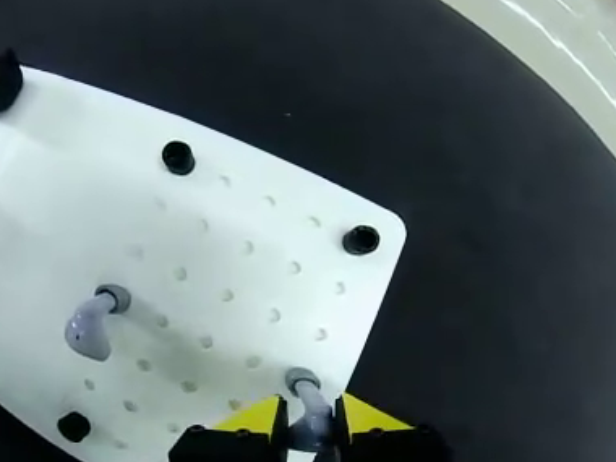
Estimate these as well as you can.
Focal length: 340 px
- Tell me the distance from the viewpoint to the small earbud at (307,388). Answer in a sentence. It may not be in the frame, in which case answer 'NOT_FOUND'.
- From where the picture was taken, the small earbud at (307,388) is about 0.117 metres away.
